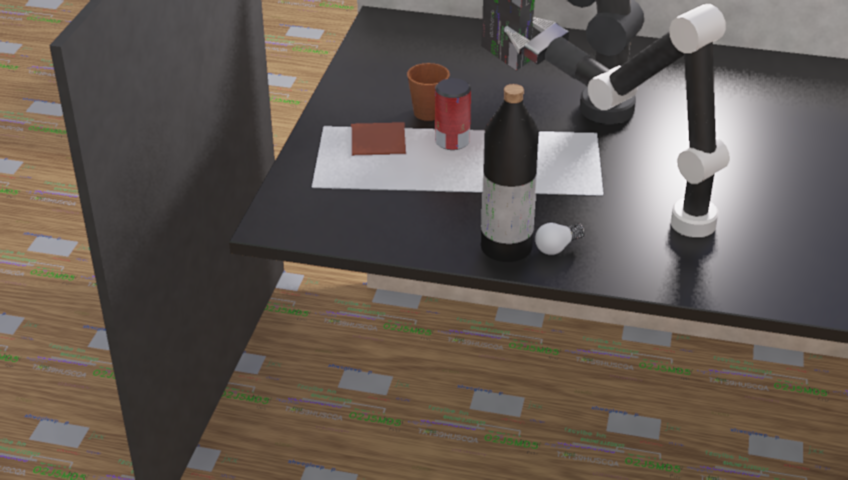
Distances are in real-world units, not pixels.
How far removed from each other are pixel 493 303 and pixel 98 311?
3.296 feet

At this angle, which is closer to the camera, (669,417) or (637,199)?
(637,199)

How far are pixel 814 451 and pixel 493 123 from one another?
4.437 ft

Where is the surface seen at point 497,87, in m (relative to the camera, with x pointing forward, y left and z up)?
(2.674, -0.148, 0.307)

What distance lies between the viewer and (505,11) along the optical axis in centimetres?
243.8

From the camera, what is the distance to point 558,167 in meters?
2.448

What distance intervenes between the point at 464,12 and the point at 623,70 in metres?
0.698

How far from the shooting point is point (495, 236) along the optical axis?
220.6 cm

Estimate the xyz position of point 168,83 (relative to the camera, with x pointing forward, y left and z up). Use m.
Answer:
(2.550, 0.490, 0.300)

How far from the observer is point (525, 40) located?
7.991 ft

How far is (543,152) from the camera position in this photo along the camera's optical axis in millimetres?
2487

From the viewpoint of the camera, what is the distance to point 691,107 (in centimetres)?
216.7

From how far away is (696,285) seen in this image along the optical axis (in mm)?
2183

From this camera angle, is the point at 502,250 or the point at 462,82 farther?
the point at 462,82

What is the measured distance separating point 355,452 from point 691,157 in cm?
116.9

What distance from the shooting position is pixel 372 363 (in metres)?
3.225

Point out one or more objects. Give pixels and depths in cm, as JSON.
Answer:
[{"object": "bulb", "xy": [557, 237], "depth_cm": 221.4}, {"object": "cup", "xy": [425, 88], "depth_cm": 252.1}]

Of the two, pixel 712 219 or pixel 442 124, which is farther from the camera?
pixel 442 124
